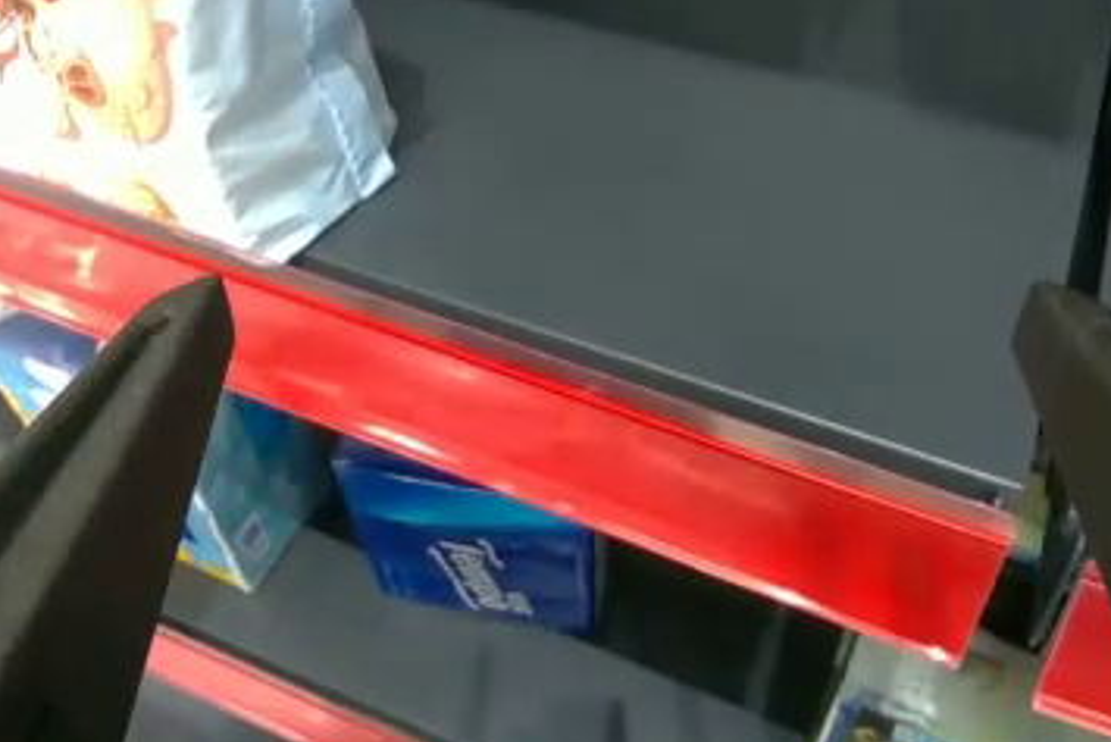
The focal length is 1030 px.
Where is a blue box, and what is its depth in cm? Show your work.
Position in the image: (471, 552)
Edge pixels: (347, 507), (596, 601)
Size in pixels = √((596 - 347)² + (601 - 507)²) = 266 px
Actual size ≈ 15.7 cm
Distance from the camera = focal length × actual size / size in pixels = 1030 × 15.7 / 266 = 60.8 cm
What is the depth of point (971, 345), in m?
0.263
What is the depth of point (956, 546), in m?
0.236
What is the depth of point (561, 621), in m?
0.639
